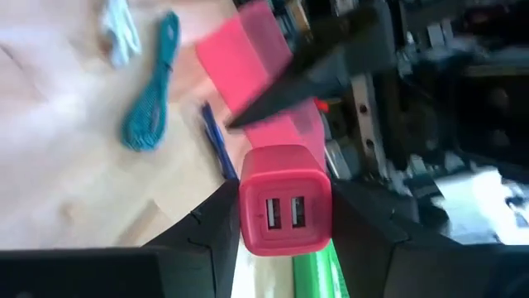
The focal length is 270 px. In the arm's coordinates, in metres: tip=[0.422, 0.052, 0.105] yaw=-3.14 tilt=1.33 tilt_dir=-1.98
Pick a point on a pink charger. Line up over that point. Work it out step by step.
Pink charger: pixel (284, 199)
Going straight down, the gripper lands at: (103, 251)
Error right in the image ≈ -0.012 m, after correcting for the viewing angle (in raw pixels, the point is right of the landing spot)
Error up in the image ≈ -0.010 m, after correcting for the viewing angle (in raw pixels, the point is above the landing spot)
Image right, in the arm's axes = (cos(yaw), sin(yaw)) = (cos(-3.14), sin(-3.14)) = (-1.000, -0.002)
Image up, in the arm's axes = (-sin(yaw), cos(yaw)) = (0.002, -1.000)
Move = error right × image right + error up × image up = -0.012 × (-1.000, -0.002) + (-0.010) × (0.002, -1.000) = (0.012, 0.010) m
Target = tip + move = (0.422, 0.052) + (0.012, 0.010) = (0.434, 0.062) m
Length of the move = √(0.012² + 0.010²) = 0.016 m
Lined up before the move (within 0.02 m)? 0.016 < 0.02, so yes
